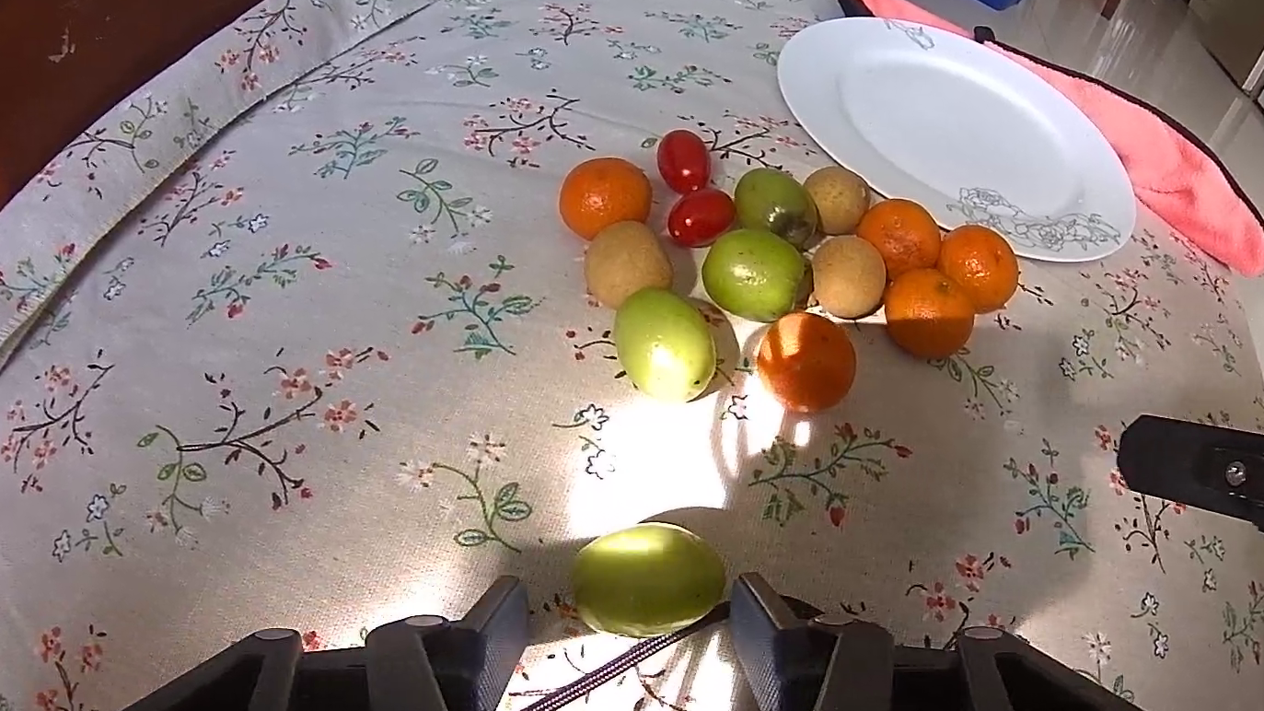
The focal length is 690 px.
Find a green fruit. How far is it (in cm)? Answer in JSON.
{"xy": [645, 580], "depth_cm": 15.0}
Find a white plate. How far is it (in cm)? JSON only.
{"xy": [937, 119], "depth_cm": 31.1}
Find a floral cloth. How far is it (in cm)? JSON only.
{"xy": [283, 352], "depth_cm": 19.8}
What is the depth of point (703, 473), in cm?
19.2
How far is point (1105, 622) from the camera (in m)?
0.180
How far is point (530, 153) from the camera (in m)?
0.262
